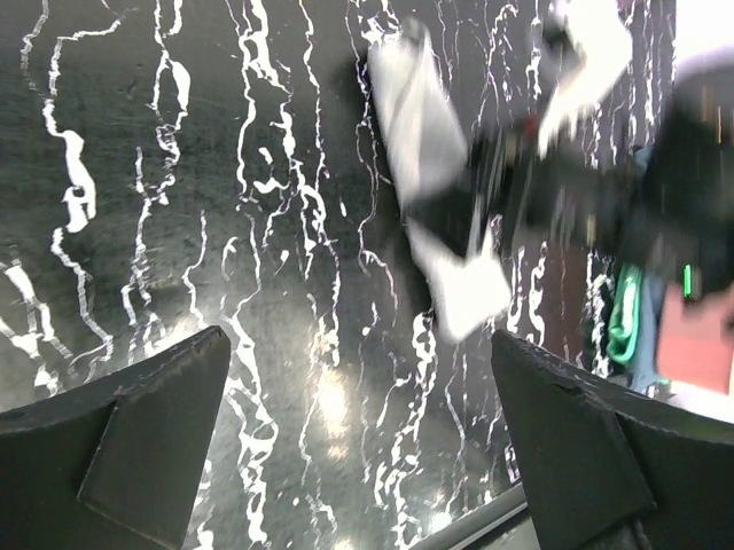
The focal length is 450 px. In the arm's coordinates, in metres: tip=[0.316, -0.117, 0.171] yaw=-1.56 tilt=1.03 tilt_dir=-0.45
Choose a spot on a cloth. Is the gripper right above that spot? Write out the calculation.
Cloth: pixel (427, 146)
Going straight down, the gripper lands at: (210, 309)
Gap right in the picture: about 0.148 m
Gap up in the picture: about 0.121 m
Picture right, in the arm's axes = (cos(yaw), sin(yaw)) = (cos(-1.56), sin(-1.56)) = (0.011, -1.000)
Picture up, in the arm's axes = (-sin(yaw), cos(yaw)) = (1.000, 0.011)
Move = gap right * picture right + gap up * picture up = 0.148 * (0.011, -1.000) + 0.121 * (1.000, 0.011) = (0.123, -0.147) m
Target = tip + move = (0.316, -0.117) + (0.123, -0.147) = (0.439, -0.264) m
Length of the move = sqrt(0.123^2 + (-0.147)^2) = 0.192 m
Lined up (within 0.02 m)? 0.192 >= 0.02, so no
